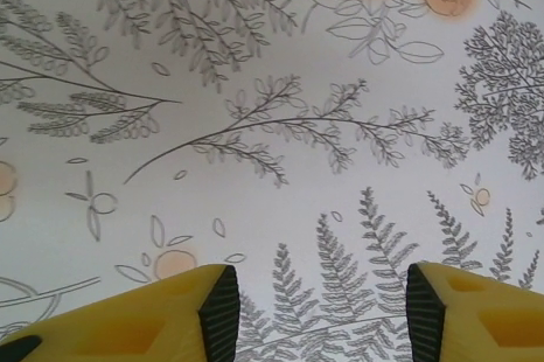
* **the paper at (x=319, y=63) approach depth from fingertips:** 8.4 centimetres
